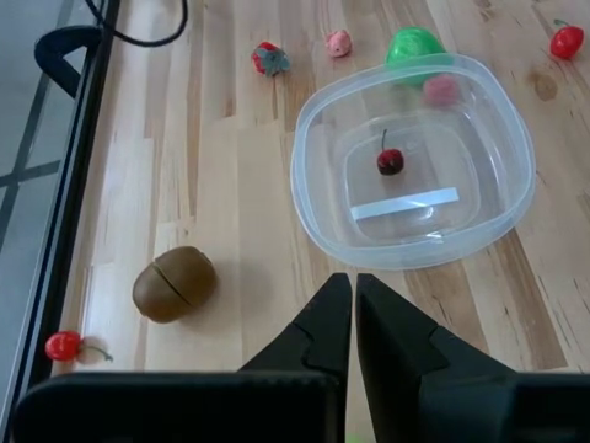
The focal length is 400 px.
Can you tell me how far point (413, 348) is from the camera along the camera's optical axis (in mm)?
64

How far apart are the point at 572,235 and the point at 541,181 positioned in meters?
0.049

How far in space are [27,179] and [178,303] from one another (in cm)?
229.3

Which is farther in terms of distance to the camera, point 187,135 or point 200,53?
point 200,53

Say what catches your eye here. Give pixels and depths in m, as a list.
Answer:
- cherry (390, 160): 0.333 m

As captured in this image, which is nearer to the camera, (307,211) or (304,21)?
(307,211)

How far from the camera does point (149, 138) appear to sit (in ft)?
1.527

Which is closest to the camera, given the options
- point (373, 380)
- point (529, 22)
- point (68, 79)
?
point (373, 380)

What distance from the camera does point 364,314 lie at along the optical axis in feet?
0.285

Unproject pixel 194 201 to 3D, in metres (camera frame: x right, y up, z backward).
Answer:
(-0.098, 0.020, -0.400)

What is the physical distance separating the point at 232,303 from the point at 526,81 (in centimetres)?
32.4

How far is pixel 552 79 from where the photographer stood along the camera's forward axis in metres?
0.335

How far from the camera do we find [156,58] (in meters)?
0.533

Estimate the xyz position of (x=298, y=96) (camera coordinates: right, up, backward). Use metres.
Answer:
(0.004, 0.131, -0.421)

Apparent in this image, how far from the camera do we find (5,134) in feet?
8.012

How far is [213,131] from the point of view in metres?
0.437

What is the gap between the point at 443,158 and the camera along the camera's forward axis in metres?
0.335

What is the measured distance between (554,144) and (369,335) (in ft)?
1.017
